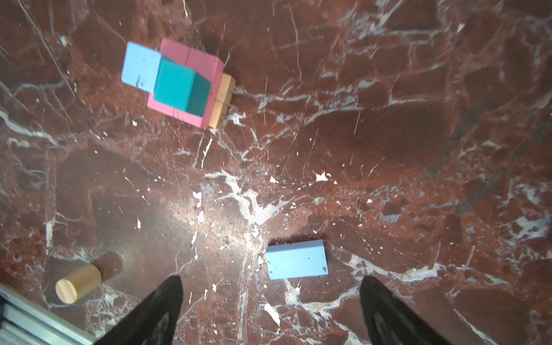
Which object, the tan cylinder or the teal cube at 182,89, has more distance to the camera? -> tan cylinder
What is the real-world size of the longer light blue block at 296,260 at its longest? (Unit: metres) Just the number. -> 0.059
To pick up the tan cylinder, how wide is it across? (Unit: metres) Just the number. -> 0.029
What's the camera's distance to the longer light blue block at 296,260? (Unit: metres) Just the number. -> 0.198
